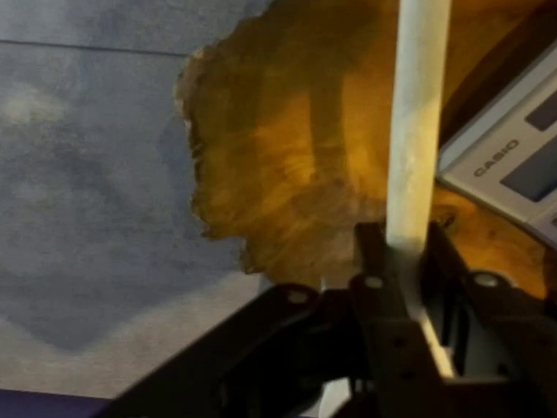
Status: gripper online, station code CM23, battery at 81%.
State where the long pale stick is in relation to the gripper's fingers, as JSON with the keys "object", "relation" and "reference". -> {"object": "long pale stick", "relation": "between", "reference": "gripper's fingers"}
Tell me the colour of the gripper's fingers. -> The gripper's fingers are black.
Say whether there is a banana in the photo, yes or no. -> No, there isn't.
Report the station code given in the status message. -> The station code is CM23.
How far back from the lens is the spot @ <269, 147> (centimetres)? Digits only. -> 18.0
